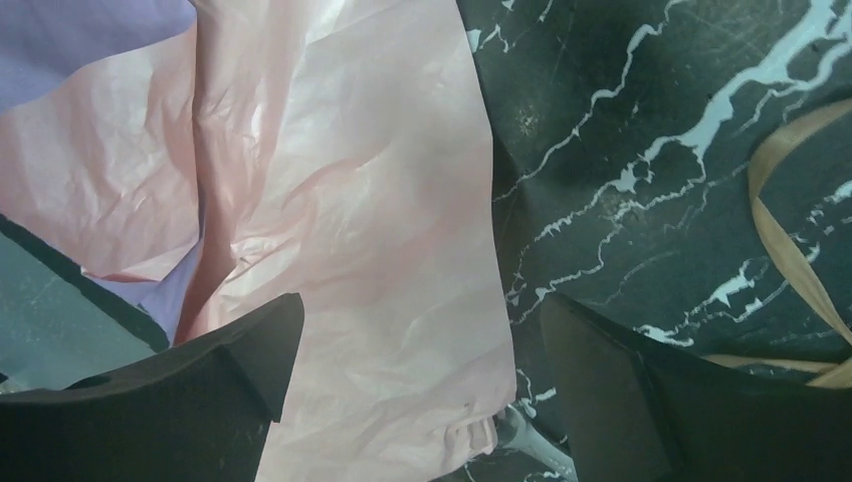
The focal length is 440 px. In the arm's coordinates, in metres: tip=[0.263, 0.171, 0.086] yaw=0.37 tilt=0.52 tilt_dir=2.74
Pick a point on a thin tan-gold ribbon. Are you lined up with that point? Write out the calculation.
Thin tan-gold ribbon: pixel (791, 135)
Going straight down, the gripper lands at: (470, 226)
Error right in the picture ≈ 0.109 m
Error up in the picture ≈ 0.051 m
Picture right, in the arm's axes = (cos(yaw), sin(yaw)) = (cos(0.37), sin(0.37)) = (0.932, 0.362)
Picture up, in the arm's axes = (-sin(yaw), cos(yaw)) = (-0.362, 0.932)
Move = error right × picture right + error up × picture up = 0.109 × (0.932, 0.362) + 0.051 × (-0.362, 0.932) = (0.083, 0.087) m
Goal = tip + move = (0.263, 0.171) + (0.083, 0.087) = (0.346, 0.258) m
Distance to move = √(0.083² + 0.087²) = 0.120 m
Lined up (within 0.02 m)? 0.120 ≥ 0.02, so no
